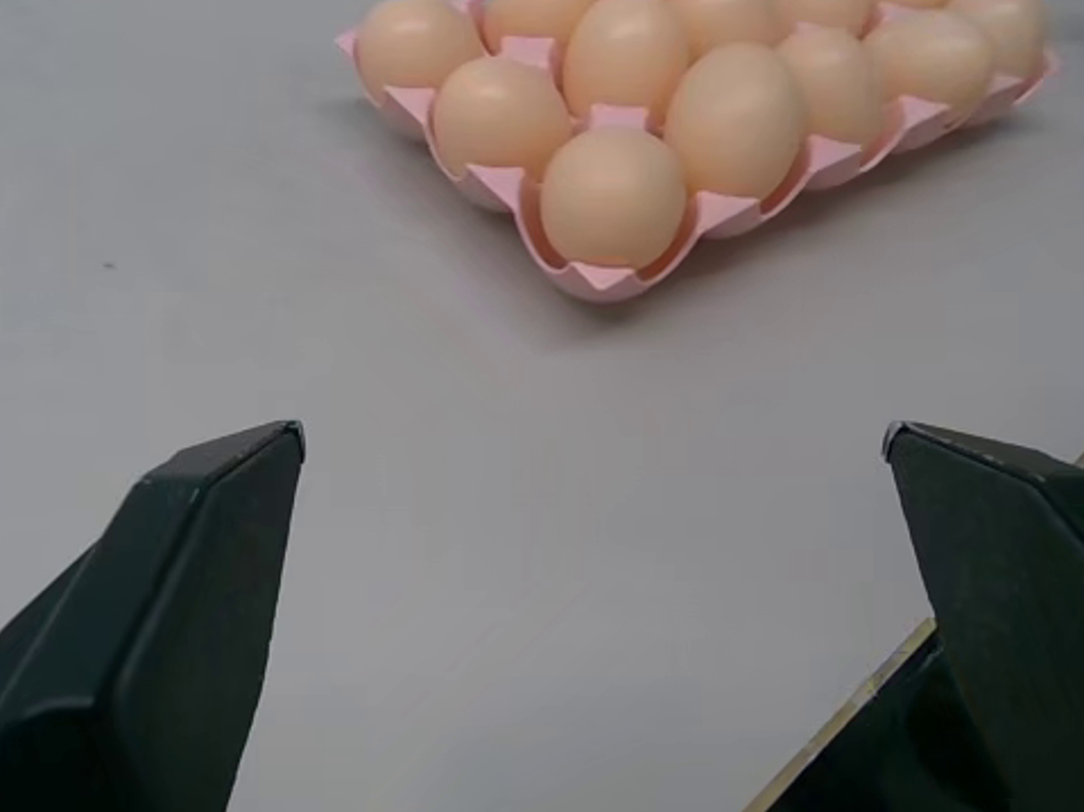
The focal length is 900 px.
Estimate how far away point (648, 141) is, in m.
0.231
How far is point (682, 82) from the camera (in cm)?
24.9
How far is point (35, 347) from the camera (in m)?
0.222
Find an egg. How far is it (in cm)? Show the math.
Location: (734, 127)
Edge pixels: (668, 110), (805, 127)
Span in the image = √((805 - 668)² + (127 - 110)²) = 138 px
Real span ≈ 3.9 cm
Depth = focal length × real span / span in the image = 900 × 3.9 / 138 = 25.4 cm
